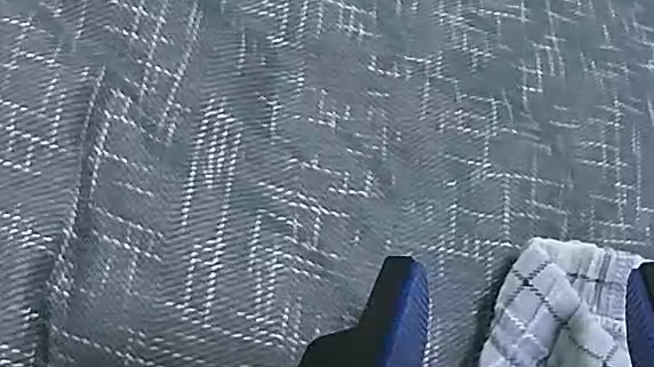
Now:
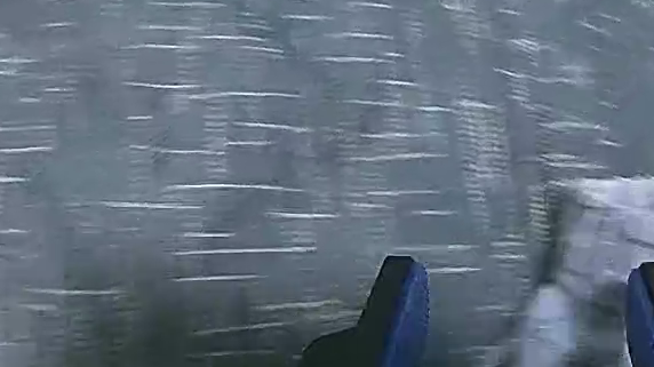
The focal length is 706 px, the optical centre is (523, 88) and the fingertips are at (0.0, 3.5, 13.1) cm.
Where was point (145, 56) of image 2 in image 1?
[452, 135]
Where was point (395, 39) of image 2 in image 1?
[622, 152]
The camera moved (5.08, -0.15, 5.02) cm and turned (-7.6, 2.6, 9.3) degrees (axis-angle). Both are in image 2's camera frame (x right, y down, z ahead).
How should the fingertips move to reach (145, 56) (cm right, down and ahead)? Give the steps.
Match in image 1: (452, 135)
Lens distortion: too large to triangulate
Depth ≈ 13.2 cm
Right of the camera ≈ -7.9 cm
Down from the camera ≈ -0.7 cm
From the fingertips = (right, down, depth) - fingertips = (-7.9, -0.7, 13.2) - (0.0, 3.5, 13.1) = (-7.9, -4.2, 0.1) cm
Would the fingertips close on that exact spot? no
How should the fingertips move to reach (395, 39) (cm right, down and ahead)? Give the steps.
Match in image 1: (622, 152)
Lens distortion: small
Without the rotation = (622, 152) rotated by (7.6, -2.6, -9.3) degrees = (591, 44)
Disparity in x = 591 - 395 = 196 px
Pixels from centre = 591 - 523 = 68 px
Depth = (focal length · move right - pixels from centre · move ahead) / disparity = (706 · 5.08 - 68 · 5.02) / 196 = (3586.48 - 341.36) / 196 = 3245.12 / 196 = 16.6 cm
Right of the camera = (x - centre x) · depth / focal length = (395 - 523) · 16.6 / 706 = -3.0 cm
Down from the camera = (y - centre y) · depth / focal length = (39 - 88) · 16.6 / 706 = -1.2 cm
From the fingertips = (right, down, depth) - fingertips = (-3.0, -1.2, 16.6) - (0.0, 3.5, 13.1) = (-3.0, -4.7, 3.5) cm
Would the fingertips close on that exact spot? no
